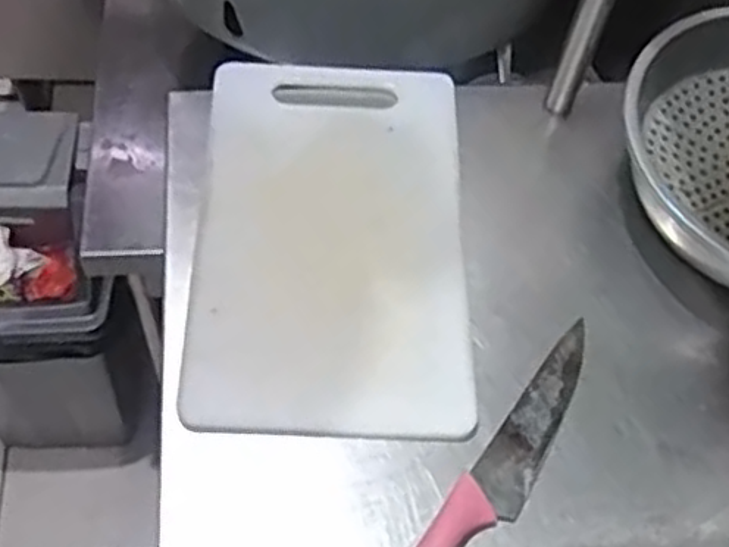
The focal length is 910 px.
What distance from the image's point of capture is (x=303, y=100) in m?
0.74

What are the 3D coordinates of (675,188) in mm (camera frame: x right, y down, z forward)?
(233, -63, 685)

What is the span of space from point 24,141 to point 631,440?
0.79m

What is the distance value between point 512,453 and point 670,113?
0.31 m

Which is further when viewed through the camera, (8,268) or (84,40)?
(84,40)

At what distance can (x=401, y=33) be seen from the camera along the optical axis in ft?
3.20

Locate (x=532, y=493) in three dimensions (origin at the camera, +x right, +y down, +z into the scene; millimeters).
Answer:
(108, 141, 581)

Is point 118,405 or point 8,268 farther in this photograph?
point 118,405

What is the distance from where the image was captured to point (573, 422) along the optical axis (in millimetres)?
611

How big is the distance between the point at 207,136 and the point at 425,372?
0.26 meters

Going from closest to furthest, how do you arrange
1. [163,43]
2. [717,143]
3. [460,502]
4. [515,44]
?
[460,502] → [717,143] → [515,44] → [163,43]

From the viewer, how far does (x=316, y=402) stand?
595 mm

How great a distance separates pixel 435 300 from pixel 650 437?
171mm

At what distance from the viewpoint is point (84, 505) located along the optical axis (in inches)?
55.35

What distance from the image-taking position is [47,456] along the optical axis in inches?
54.82

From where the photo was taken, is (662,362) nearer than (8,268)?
Yes

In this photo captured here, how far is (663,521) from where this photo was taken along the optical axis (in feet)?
1.91

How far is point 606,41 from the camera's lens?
2.272 feet

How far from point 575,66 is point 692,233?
158 millimetres

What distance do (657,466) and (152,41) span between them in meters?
0.79

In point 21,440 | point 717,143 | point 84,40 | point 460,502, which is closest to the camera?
point 460,502

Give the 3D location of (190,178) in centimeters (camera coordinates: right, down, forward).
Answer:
(-13.5, -7.3, 69.9)

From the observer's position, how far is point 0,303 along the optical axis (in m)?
1.08
